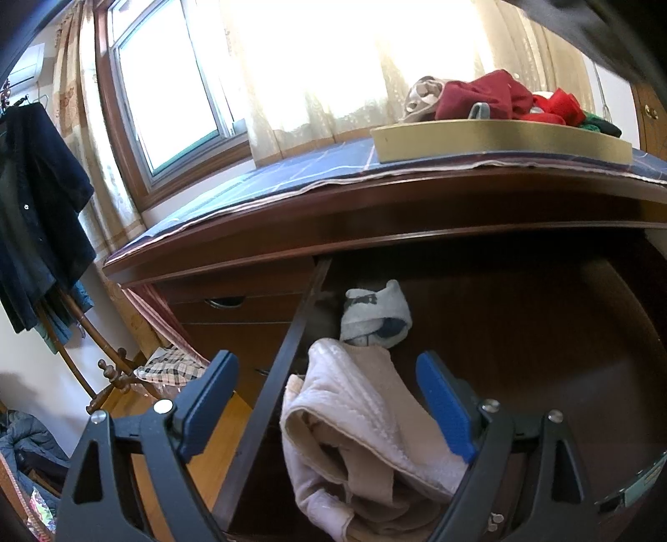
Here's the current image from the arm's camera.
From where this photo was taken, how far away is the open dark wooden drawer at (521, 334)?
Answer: 189 millimetres
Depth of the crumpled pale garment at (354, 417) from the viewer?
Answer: 82 millimetres
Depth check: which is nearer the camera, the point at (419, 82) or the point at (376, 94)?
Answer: The point at (419, 82)
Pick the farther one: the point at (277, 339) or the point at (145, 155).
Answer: The point at (145, 155)
